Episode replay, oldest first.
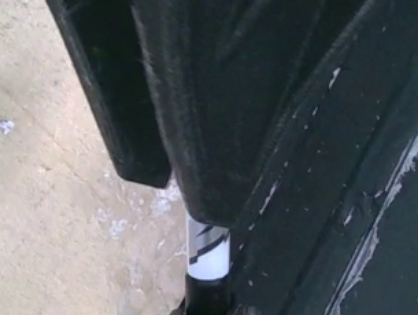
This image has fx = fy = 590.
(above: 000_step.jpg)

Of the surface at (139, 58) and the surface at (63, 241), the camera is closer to the surface at (139, 58).
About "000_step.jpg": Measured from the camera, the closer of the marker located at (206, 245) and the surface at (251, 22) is the surface at (251, 22).
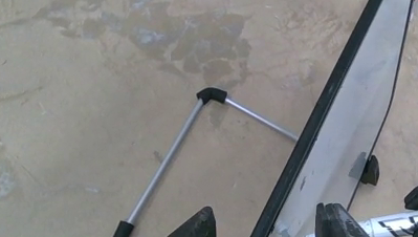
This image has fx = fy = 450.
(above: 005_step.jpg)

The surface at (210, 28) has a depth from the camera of 42cm.
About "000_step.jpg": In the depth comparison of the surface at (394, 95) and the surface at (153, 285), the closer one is the surface at (153, 285).
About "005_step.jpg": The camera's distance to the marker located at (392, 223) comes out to 18cm.
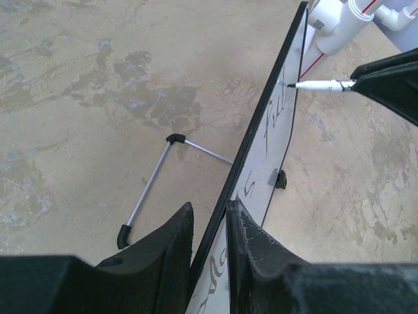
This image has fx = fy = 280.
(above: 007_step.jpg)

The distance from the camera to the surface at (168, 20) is 45cm.
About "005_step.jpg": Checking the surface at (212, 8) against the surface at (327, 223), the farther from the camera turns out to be the surface at (212, 8).
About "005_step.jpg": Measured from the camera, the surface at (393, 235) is 18cm away.
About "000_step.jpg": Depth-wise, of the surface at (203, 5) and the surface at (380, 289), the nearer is the surface at (203, 5).
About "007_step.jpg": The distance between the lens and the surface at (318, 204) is 40cm.
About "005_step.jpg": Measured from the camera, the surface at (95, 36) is 40cm away.
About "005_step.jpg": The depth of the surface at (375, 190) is 39cm.
